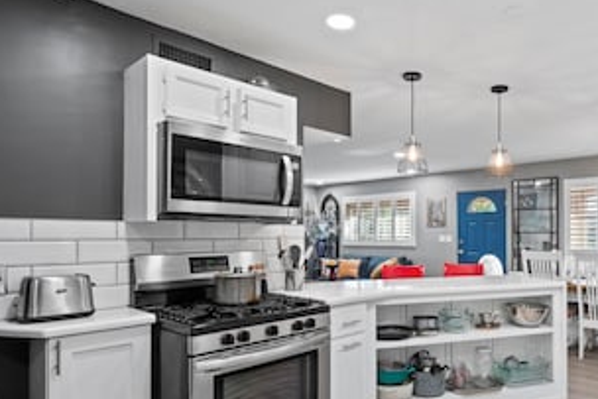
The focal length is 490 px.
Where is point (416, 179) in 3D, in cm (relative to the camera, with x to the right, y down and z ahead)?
(226, -35, 903)

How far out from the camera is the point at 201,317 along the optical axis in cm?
221

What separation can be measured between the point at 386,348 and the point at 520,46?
2.09 metres

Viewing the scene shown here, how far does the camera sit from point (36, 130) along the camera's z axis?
2522 millimetres

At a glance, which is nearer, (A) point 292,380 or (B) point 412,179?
(A) point 292,380

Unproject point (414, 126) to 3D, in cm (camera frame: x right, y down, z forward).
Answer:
(125, -76, 511)

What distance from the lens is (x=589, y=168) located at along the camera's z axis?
21.2ft

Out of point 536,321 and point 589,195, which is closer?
point 536,321

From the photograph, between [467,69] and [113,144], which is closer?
[113,144]

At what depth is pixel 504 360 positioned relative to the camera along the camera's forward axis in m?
3.23

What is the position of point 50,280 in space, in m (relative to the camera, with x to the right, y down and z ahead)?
(-0.98, 0.35, 2.25)

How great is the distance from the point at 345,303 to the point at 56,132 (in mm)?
1609

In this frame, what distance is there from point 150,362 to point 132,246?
652 millimetres

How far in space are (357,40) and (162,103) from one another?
3.86 feet

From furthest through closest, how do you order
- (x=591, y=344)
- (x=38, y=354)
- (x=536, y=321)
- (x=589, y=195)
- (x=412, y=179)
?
(x=412, y=179) → (x=589, y=195) → (x=591, y=344) → (x=536, y=321) → (x=38, y=354)

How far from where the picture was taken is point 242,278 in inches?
100

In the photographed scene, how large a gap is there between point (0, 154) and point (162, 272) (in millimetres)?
835

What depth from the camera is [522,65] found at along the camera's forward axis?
3.21 m

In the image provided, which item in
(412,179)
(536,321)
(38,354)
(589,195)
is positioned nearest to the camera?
(38,354)

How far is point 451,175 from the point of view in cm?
841

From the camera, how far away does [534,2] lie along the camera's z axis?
236cm

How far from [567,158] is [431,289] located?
16.5ft

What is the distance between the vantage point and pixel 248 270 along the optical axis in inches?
120
